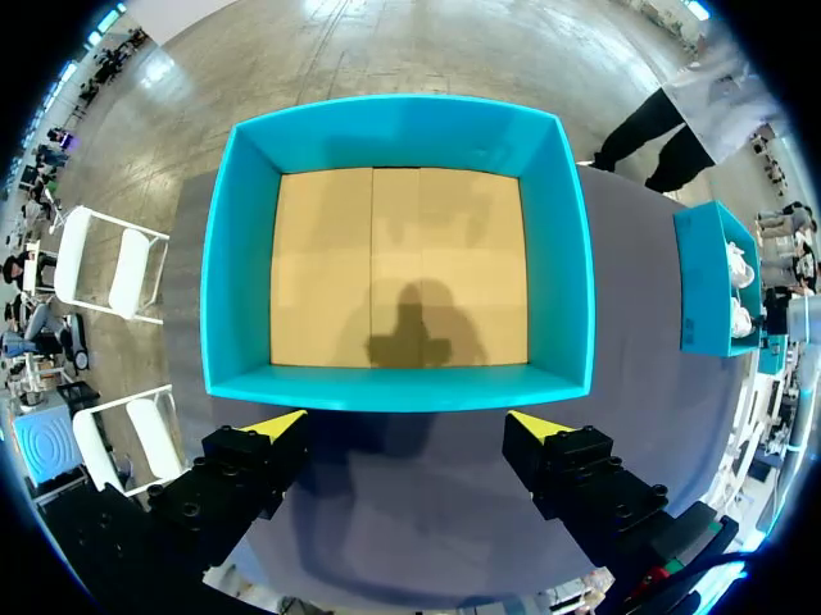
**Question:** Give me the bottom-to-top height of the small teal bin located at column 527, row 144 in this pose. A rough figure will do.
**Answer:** Its top is 13 cm up.

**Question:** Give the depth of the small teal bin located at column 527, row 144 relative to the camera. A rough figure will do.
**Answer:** Depth: 26 cm.

